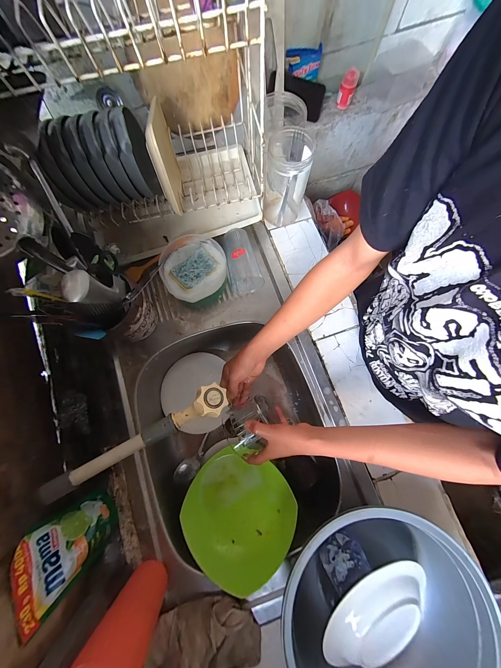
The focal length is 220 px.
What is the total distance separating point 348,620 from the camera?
0.332 metres

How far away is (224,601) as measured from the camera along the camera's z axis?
40.4cm

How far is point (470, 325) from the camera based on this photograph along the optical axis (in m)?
0.200

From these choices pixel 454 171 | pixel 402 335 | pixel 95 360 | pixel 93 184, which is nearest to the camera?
pixel 454 171

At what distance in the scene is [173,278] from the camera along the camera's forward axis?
1.628ft

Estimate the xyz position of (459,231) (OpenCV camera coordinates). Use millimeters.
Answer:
(163, -80, 175)

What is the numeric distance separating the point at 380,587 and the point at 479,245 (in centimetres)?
47.7

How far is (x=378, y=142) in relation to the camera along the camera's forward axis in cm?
78.7

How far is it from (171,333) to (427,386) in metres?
0.475

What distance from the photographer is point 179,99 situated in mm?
534

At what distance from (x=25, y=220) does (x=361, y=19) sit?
89.7 cm

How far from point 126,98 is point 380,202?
0.697 m

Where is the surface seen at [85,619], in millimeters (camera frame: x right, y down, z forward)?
(-245, 423, 333)

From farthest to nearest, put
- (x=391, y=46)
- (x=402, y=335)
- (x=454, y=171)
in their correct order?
(x=391, y=46)
(x=402, y=335)
(x=454, y=171)

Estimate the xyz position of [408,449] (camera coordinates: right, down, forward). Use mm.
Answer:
(224, 163, 318)

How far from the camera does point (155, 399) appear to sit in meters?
0.572

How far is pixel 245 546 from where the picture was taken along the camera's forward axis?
0.440 meters

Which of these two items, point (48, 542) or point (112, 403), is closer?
point (48, 542)

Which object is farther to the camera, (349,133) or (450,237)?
(349,133)

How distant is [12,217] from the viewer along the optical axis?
1.020 feet

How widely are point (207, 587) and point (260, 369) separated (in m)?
0.414

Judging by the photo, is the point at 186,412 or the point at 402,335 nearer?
the point at 402,335

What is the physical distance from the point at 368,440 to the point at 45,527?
509 millimetres
